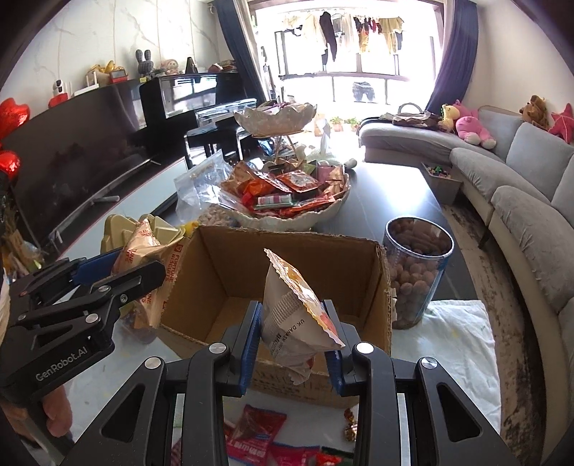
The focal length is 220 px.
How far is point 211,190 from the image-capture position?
19.77 inches

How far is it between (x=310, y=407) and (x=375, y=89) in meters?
4.255

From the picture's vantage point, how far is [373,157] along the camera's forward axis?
1.568 meters

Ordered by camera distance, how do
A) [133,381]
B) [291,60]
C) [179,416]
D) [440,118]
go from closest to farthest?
1. [133,381]
2. [179,416]
3. [440,118]
4. [291,60]

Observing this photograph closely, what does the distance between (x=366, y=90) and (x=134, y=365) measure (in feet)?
14.179

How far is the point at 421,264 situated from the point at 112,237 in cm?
42.4

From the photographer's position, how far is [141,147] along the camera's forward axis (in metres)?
1.434

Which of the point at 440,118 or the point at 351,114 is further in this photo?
the point at 351,114

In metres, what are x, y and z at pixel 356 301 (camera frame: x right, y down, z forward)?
(0.090, 0.074, 0.285)

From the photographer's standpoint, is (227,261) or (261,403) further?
(227,261)

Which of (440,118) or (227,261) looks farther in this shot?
(440,118)

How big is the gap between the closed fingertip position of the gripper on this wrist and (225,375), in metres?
0.068

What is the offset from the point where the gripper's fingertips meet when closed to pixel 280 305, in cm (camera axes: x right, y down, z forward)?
(-0.5, -1.2, -3.8)

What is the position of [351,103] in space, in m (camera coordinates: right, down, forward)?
(1.079, -2.530, 3.193)

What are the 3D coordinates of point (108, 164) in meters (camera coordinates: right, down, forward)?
(-1.339, -0.609, 1.129)

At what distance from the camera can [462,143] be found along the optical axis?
122.1cm

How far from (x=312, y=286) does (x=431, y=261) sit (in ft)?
0.503

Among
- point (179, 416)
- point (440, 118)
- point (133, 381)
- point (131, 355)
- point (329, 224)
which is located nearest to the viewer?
point (133, 381)

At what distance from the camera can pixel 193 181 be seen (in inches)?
18.14

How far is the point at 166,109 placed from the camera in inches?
48.94

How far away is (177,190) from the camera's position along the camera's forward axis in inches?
16.53

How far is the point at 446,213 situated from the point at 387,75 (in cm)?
304.9

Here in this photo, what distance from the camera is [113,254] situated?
0.140 metres

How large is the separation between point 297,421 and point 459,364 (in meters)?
0.243

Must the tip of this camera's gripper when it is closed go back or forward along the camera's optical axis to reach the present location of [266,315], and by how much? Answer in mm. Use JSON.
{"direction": "back", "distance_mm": 30}

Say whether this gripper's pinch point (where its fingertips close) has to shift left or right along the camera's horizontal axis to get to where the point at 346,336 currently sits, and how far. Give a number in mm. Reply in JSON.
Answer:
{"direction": "right", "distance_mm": 22}

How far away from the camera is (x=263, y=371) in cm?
14.9
